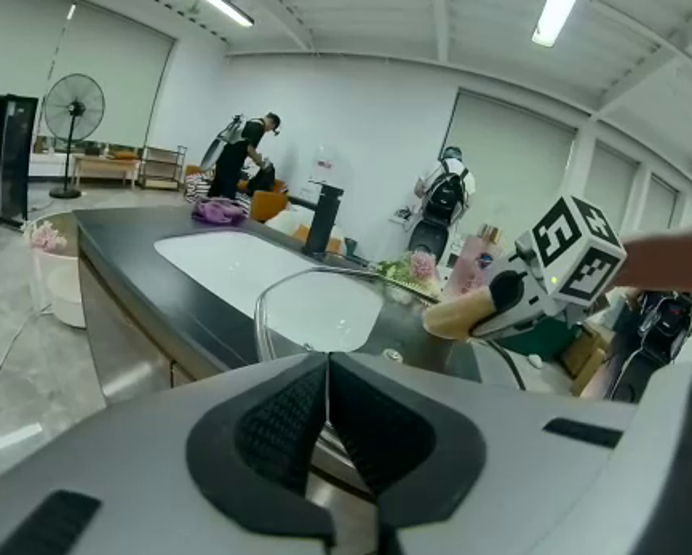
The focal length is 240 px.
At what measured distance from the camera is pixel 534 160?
237.6cm

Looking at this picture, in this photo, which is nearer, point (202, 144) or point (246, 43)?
point (246, 43)

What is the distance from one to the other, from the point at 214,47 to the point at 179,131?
174.9cm

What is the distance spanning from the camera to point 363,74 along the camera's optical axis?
2.555 metres

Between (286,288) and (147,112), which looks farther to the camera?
(147,112)

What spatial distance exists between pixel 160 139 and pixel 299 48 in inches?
110.96

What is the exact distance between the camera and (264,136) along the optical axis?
3251 mm

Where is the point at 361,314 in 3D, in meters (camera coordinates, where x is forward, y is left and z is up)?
(0.423, -0.028, -0.064)

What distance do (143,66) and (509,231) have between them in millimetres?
5933

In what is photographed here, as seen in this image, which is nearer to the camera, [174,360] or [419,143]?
[174,360]

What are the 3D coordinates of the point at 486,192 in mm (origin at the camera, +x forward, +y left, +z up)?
(2692, -1780, 995)

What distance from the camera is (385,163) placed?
285.7 cm

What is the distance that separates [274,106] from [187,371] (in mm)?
4040

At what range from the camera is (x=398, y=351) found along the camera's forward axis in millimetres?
350

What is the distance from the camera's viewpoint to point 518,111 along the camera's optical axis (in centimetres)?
224.2

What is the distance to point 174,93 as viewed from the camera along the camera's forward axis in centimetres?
274.1

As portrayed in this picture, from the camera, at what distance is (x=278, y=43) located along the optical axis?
2.610m

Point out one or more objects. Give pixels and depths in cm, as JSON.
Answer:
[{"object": "black faucet", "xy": [322, 216], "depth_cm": 58.9}]
